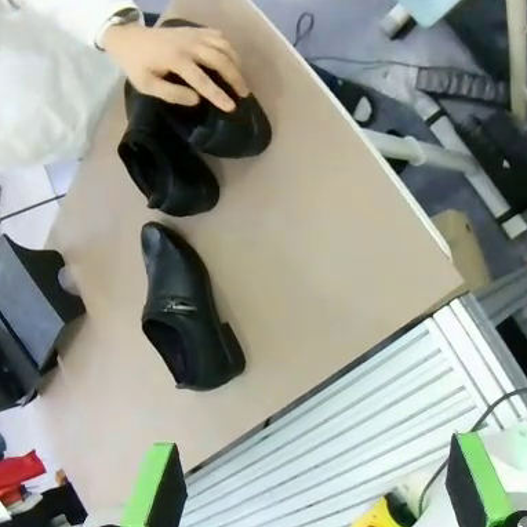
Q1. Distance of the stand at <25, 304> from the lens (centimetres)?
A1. 95.4 cm.

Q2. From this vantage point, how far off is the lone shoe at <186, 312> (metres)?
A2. 0.658 m.

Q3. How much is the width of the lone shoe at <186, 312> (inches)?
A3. 4.4 in.

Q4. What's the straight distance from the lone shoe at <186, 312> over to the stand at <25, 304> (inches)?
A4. 20.8 in.

